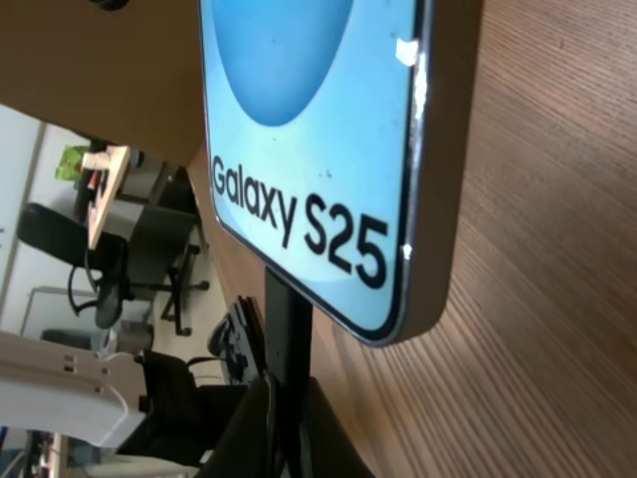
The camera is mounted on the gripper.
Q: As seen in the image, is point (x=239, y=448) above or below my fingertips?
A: Below
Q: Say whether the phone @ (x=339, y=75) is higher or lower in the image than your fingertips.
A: Higher
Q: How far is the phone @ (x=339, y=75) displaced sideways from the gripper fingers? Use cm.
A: Right: 0.7 cm
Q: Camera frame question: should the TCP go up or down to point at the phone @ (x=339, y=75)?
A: Up
